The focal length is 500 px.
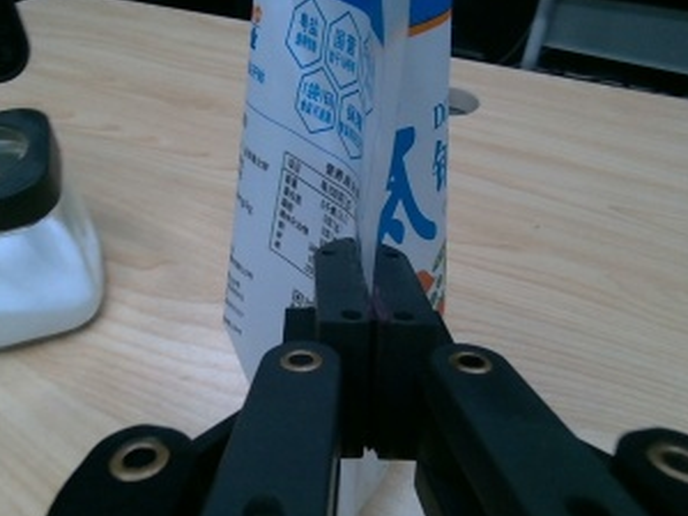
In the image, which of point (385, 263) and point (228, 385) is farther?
point (228, 385)

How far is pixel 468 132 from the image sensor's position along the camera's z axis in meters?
0.368

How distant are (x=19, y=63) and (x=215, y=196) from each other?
0.122m

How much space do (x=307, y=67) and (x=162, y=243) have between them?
0.196 metres

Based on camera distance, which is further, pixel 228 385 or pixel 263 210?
pixel 228 385

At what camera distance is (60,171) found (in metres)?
0.205

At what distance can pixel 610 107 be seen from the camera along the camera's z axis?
1.301ft

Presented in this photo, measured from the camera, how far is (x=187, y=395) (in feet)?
0.681

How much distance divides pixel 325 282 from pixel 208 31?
50.3 cm

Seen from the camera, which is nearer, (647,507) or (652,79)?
(647,507)

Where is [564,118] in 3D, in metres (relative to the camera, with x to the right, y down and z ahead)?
(0.164, -0.104, 0.383)

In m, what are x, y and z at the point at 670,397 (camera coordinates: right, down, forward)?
(0.134, 0.058, 0.213)

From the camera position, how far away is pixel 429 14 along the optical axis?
0.332ft

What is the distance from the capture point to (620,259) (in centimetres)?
27.4

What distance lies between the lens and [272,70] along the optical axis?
0.116 metres

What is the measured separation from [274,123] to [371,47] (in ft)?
0.116

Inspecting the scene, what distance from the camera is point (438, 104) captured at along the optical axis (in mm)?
115

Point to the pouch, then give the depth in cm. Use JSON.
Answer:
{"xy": [334, 137], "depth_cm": 11.3}
